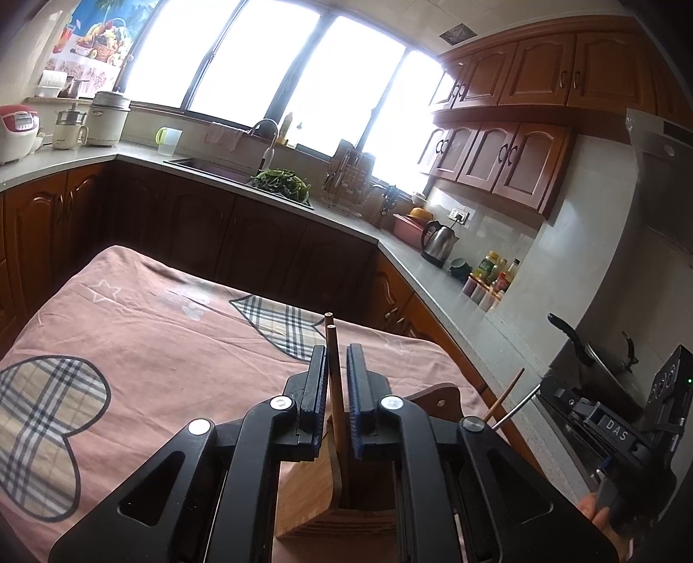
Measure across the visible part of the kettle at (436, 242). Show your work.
Actual span ≈ 19.8 cm
Opposite edges: (421, 233), (451, 251)
Apparent span = sqrt((451 - 421)^2 + (251 - 233)^2) = 35 px
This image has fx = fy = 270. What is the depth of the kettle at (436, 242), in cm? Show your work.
Distance from the camera = focal length * actual span / apparent span = 270 * 19.8 / 35 = 152.7 cm
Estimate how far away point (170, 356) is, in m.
0.287
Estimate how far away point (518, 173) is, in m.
0.872
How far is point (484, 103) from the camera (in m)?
0.954
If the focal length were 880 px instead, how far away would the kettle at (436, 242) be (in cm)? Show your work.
Distance from the camera = focal length * actual span / apparent span = 880 * 19.8 / 35 = 497.8 cm
